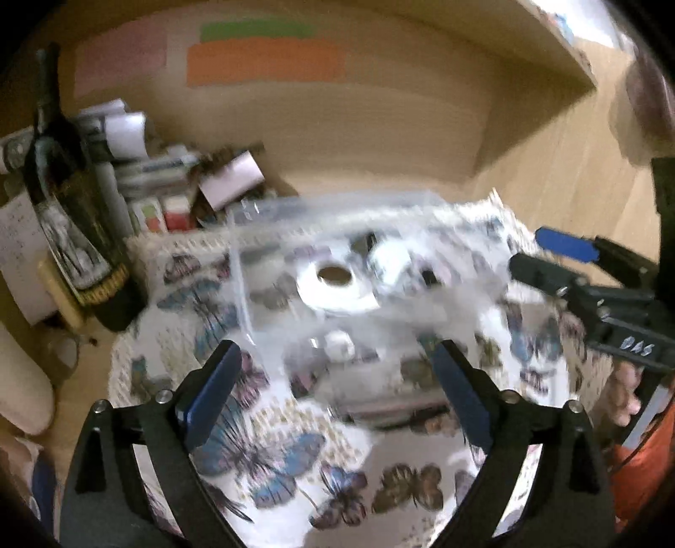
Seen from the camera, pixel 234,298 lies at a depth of 24.2 cm.
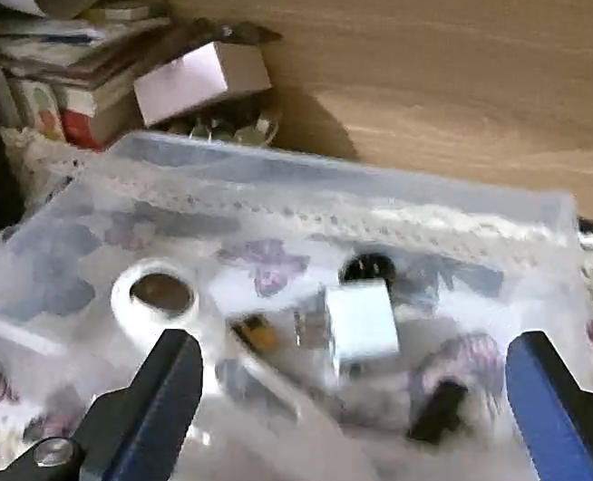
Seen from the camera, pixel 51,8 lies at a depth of 34.1 cm.
